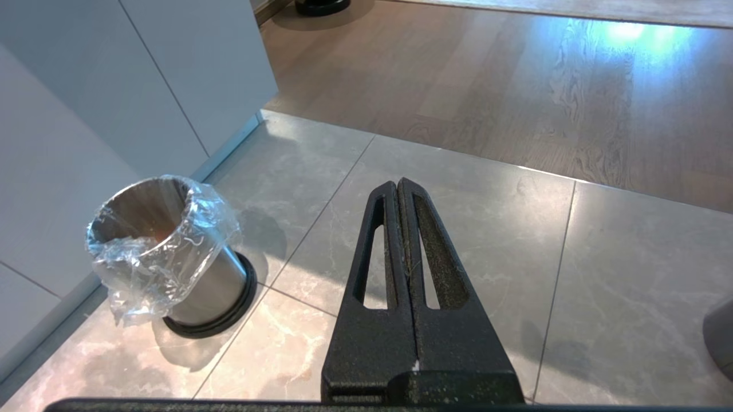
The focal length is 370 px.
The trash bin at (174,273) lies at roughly 59.8 cm from the camera.
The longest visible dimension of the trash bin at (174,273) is 33.2 cm.
